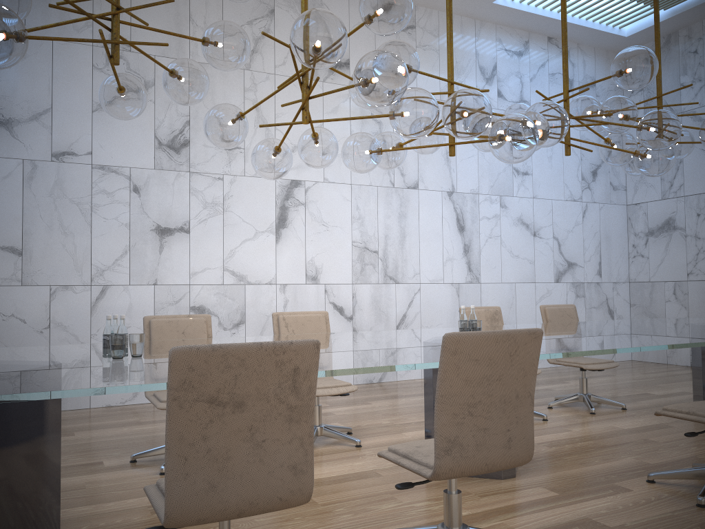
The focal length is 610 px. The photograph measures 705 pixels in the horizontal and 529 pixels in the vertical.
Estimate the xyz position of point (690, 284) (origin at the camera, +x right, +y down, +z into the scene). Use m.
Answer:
(4.94, 0.30, 8.92)

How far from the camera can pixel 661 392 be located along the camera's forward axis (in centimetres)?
671

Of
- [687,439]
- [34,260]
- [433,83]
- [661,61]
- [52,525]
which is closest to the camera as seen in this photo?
[52,525]

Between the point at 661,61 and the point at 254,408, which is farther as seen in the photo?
the point at 661,61

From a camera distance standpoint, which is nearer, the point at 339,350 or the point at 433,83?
the point at 339,350

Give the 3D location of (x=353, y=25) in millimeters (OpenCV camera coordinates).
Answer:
(13, -3042, 7786)

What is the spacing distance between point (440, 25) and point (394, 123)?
5671mm

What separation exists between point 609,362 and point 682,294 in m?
4.01

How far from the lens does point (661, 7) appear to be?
8.63 metres

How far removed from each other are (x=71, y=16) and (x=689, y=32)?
8336 millimetres

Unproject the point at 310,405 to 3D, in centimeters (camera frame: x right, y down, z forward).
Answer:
(-14, 48, 208)

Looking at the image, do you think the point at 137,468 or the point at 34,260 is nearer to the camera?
the point at 137,468

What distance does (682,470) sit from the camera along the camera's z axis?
3.54m

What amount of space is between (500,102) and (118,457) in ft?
22.8

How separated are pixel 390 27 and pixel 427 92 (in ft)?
1.37

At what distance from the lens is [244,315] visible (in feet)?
22.9

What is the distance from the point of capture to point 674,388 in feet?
23.0

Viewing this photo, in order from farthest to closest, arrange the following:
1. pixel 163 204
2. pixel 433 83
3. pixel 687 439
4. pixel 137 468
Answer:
pixel 433 83, pixel 163 204, pixel 687 439, pixel 137 468

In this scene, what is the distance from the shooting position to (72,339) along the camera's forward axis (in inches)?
243

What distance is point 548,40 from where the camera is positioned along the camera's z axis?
929 centimetres

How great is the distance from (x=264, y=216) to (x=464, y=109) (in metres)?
4.15

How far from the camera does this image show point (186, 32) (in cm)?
682

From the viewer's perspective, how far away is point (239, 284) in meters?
6.96
